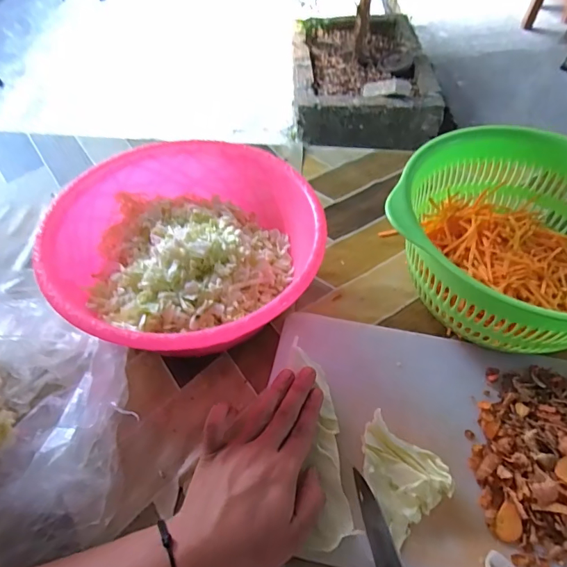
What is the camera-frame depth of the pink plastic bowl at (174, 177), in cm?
41.7
